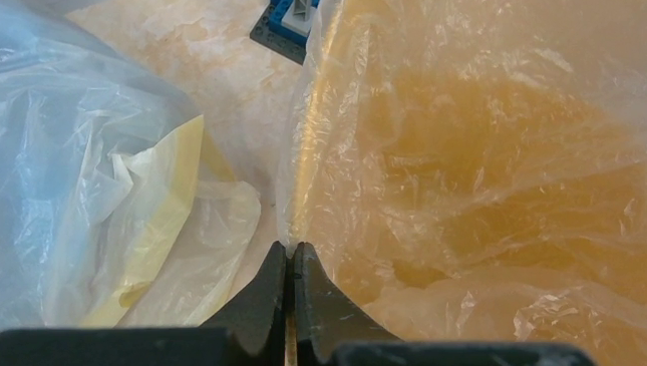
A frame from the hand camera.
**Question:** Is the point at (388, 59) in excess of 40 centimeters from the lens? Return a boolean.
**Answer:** false

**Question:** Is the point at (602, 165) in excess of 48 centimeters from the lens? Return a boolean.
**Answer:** false

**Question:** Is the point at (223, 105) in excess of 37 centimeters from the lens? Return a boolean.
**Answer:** true

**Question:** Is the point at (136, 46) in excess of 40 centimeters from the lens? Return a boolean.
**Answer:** true

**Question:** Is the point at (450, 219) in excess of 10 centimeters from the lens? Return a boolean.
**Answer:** true

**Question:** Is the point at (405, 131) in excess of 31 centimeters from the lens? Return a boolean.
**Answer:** false

